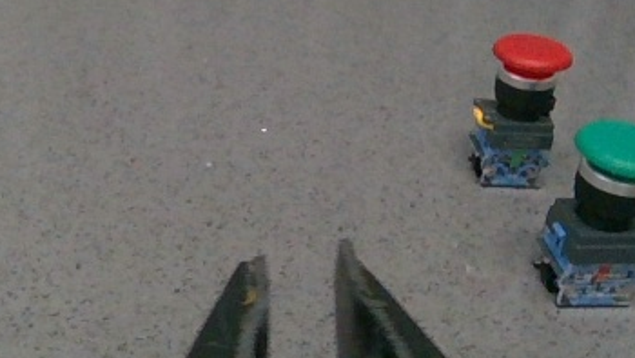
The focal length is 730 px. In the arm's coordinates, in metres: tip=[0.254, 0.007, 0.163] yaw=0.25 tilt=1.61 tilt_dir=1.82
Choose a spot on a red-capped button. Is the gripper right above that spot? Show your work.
Red-capped button: at (527, 102)
Where the gripper would land: below the image
Error right in the image ≈ 0.148 m
Error up in the image ≈ 0.248 m
Image right, in the arm's axes = (cos(yaw), sin(yaw)) = (cos(0.25), sin(0.25)) = (0.969, 0.247)
Image up, in the arm's axes = (-sin(yaw), cos(yaw)) = (-0.247, 0.969)
Move = error right · image right + error up · image up = 0.148 · (0.969, 0.247) + 0.248 · (-0.247, 0.969) = (0.082, 0.277) m
Goal = tip + move = (0.254, 0.007) + (0.082, 0.277) = (0.336, 0.284) m
Length of the move = √(0.082² + 0.277²) = 0.289 m
Lined up (within 0.02 m)? 0.289 ≥ 0.02, so no
